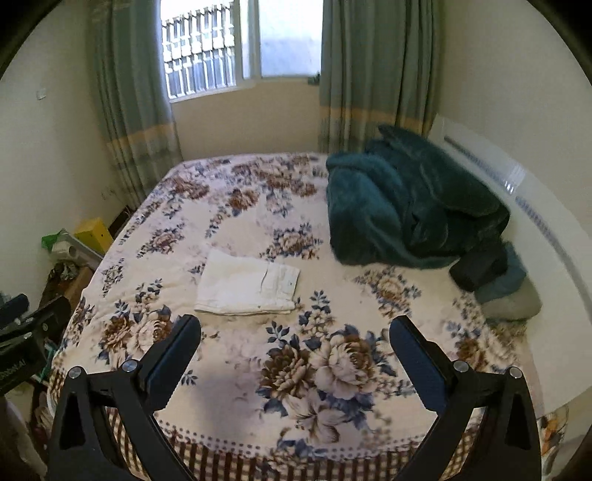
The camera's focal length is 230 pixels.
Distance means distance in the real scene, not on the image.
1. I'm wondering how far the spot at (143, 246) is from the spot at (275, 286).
645mm.
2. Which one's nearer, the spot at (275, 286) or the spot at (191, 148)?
The spot at (275, 286).
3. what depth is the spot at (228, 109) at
1379mm.
